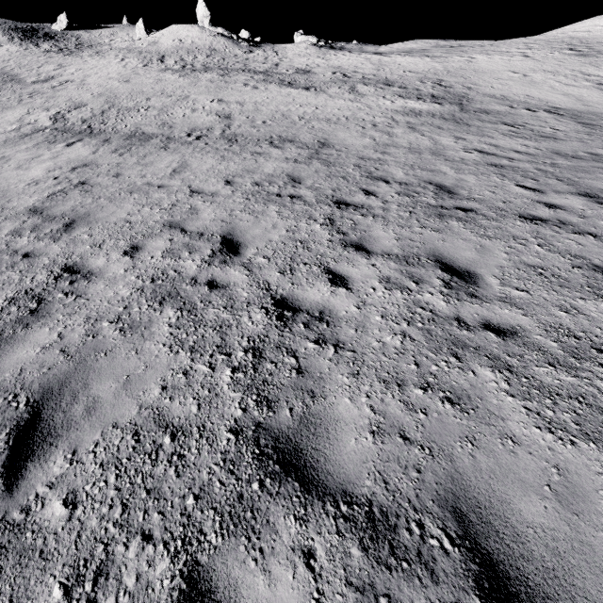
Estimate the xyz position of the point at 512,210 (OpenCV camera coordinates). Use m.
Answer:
(4.76, -2.06, 6.82)

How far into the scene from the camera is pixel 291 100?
18.6m

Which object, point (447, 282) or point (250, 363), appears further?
point (447, 282)

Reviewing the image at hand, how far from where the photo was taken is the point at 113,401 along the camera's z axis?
3.15 meters

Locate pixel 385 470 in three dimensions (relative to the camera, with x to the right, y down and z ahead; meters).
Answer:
(0.71, 1.42, 2.54)

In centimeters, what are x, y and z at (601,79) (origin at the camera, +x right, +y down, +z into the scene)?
(2143, -1585, 2153)

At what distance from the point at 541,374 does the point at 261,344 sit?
10.4 ft

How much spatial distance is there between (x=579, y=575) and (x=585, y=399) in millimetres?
1694

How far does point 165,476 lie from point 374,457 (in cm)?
179

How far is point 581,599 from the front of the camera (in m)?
1.88

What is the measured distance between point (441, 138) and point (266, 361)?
12862 millimetres

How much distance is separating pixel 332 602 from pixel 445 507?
1042mm

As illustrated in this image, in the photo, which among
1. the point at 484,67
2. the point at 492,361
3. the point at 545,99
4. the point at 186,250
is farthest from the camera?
the point at 484,67

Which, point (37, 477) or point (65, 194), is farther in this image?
point (65, 194)

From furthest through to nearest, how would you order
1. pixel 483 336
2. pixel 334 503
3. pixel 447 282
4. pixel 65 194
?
pixel 65 194
pixel 447 282
pixel 483 336
pixel 334 503

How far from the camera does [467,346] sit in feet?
12.1

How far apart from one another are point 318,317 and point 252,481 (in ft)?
7.31

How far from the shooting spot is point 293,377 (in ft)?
11.0

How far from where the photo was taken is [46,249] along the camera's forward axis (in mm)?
6109

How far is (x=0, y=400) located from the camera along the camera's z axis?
320cm

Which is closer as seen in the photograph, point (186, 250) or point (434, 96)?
point (186, 250)

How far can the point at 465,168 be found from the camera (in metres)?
9.31

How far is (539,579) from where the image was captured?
1.96 meters
